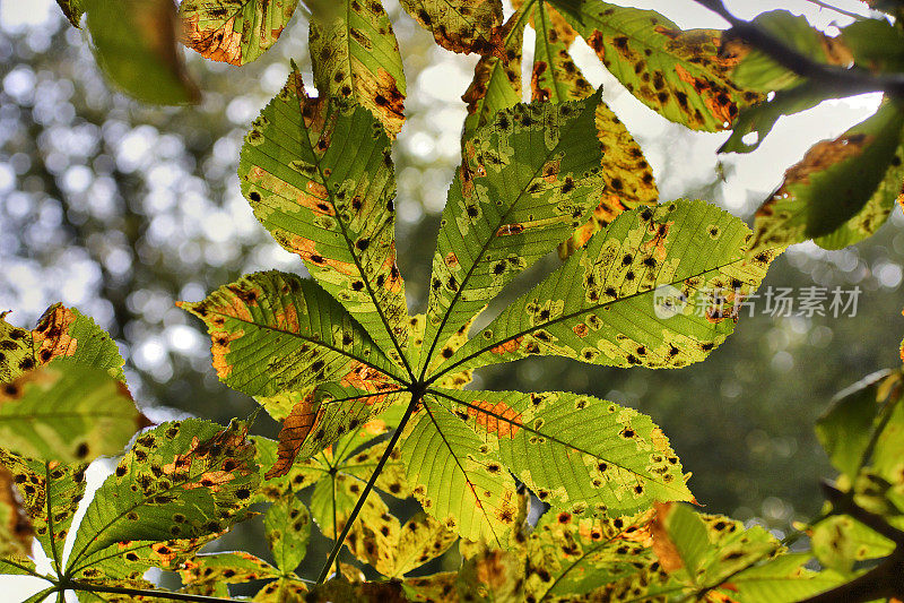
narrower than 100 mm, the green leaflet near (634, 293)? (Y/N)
Y.

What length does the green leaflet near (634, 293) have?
About 0.140 m.

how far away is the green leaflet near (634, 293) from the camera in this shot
About 0.314 m.

